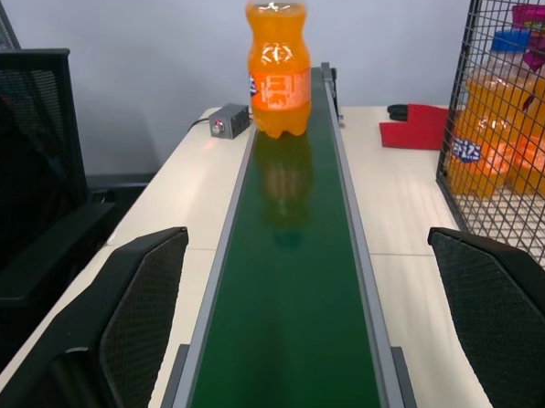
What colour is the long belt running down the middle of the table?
Dark green
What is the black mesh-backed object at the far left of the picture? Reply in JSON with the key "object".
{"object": "chair"}
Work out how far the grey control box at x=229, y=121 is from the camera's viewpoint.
579 mm
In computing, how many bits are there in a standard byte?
Eight bits
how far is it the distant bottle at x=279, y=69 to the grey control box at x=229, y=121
242 mm
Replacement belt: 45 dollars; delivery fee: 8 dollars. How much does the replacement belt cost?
45 dollars
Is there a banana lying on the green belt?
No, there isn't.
